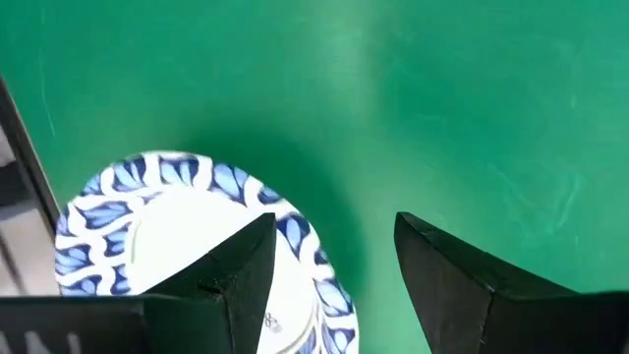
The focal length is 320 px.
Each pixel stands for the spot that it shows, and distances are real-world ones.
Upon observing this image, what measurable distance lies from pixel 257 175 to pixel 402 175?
84 mm

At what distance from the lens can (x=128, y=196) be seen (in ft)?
0.57

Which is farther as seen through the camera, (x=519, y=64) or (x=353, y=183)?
(x=353, y=183)

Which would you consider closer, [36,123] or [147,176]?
[147,176]

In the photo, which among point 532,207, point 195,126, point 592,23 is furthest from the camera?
point 195,126

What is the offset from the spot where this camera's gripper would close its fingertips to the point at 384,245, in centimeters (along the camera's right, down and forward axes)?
(3.1, 2.0, 7.2)

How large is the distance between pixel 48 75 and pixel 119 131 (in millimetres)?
65

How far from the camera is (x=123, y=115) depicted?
208mm

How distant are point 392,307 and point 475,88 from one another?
0.13 meters

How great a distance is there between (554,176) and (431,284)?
0.356 feet

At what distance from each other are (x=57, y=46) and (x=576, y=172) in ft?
1.01

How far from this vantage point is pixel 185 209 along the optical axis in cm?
19.6

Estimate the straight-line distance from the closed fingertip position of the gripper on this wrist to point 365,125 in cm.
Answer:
7.5

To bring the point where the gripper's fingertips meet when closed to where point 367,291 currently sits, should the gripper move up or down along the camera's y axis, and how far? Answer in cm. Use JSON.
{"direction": "down", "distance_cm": 5.1}

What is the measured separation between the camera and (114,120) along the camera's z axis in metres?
0.21

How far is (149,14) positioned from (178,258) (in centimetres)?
15.3

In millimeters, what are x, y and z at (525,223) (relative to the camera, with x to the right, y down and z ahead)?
(106, 23, 157)

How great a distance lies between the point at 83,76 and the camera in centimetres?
20.9

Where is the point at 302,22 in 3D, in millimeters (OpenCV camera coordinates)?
(-5, -78, 161)

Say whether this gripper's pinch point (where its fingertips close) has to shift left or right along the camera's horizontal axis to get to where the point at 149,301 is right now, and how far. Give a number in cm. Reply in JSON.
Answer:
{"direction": "left", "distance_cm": 2.8}

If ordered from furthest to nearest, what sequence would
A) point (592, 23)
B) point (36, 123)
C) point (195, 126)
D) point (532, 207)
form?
point (36, 123), point (195, 126), point (532, 207), point (592, 23)

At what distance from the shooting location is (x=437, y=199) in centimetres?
16.6

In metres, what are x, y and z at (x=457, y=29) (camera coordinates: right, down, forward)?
(0.066, -0.067, 0.143)

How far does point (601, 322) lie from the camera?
4.1cm

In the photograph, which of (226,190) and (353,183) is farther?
(353,183)

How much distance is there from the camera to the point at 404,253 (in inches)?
3.85

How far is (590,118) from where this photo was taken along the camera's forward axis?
0.14 metres
